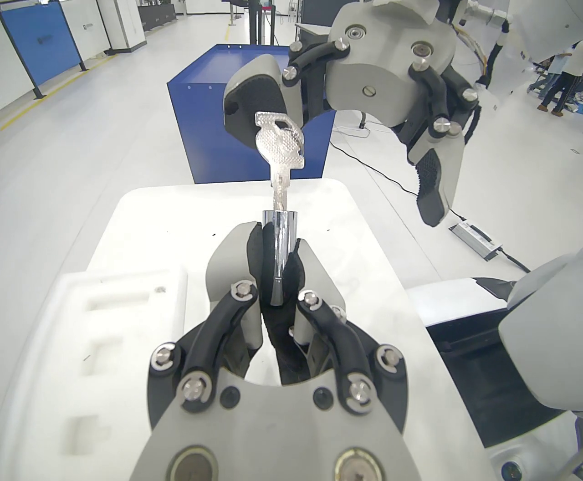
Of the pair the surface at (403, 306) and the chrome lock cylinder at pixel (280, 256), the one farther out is the surface at (403, 306).
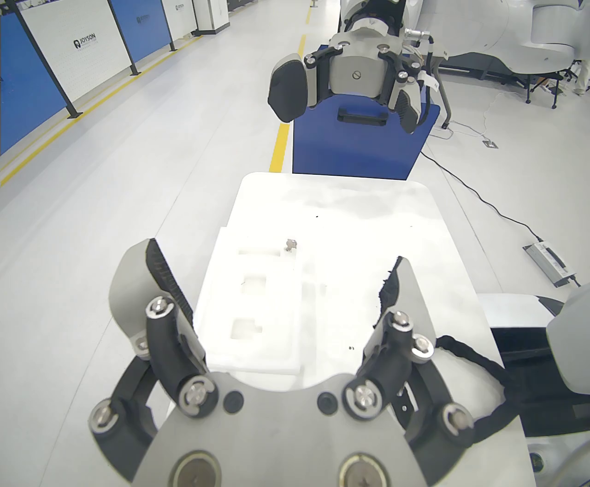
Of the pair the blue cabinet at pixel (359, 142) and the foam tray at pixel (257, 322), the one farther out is the blue cabinet.
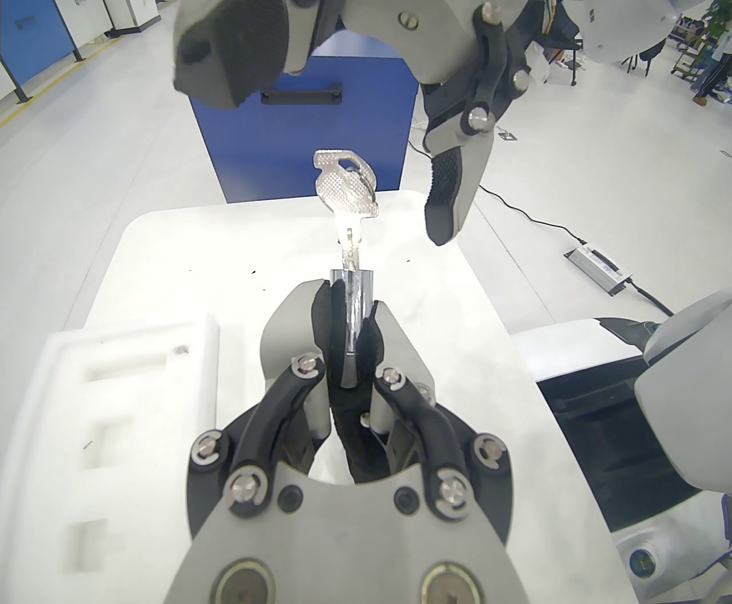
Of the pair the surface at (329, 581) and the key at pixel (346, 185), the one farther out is the key at pixel (346, 185).
